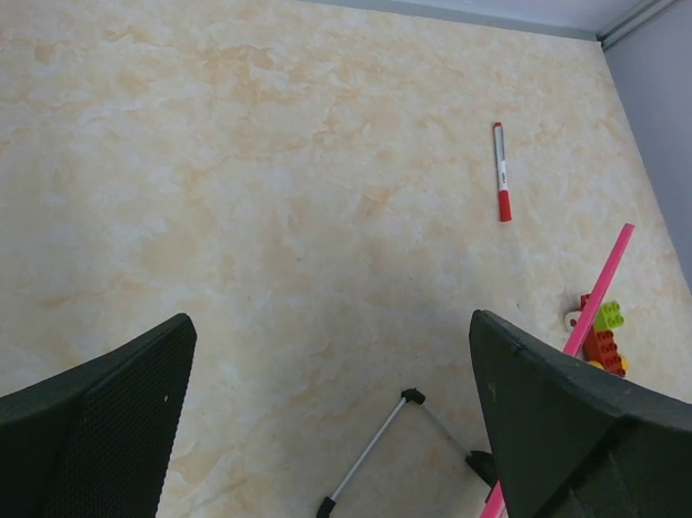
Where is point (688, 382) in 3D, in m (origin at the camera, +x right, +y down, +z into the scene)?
(0.497, 0.179, 0.705)

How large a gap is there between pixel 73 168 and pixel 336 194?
0.246m

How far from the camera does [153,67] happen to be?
45.0cm

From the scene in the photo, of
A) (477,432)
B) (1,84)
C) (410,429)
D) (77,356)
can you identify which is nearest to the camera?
(77,356)

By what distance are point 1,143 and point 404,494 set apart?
468mm

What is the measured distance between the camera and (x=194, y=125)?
454 mm

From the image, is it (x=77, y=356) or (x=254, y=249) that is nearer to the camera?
(x=77, y=356)

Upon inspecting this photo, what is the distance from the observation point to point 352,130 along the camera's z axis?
1.770ft

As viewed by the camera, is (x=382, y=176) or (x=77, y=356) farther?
(x=382, y=176)

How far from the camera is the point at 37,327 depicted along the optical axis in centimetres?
35.4

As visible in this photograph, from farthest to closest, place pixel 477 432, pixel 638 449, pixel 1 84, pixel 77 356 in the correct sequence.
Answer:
pixel 477 432, pixel 1 84, pixel 77 356, pixel 638 449

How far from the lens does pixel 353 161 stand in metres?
0.530

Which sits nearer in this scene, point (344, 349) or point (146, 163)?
point (146, 163)

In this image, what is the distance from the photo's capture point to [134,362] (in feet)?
0.335

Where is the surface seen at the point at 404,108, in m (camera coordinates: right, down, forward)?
(0.071, -0.184, 0.586)

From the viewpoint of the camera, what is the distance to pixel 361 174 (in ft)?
1.736

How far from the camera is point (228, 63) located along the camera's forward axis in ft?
1.602

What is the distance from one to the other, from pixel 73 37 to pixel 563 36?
0.726 metres

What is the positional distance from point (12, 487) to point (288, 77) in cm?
50.9

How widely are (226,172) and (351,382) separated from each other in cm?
23.5

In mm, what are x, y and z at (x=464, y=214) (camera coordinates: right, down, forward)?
(143, -54, 585)

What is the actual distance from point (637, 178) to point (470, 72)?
0.347 m

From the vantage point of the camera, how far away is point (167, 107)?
44.6 centimetres
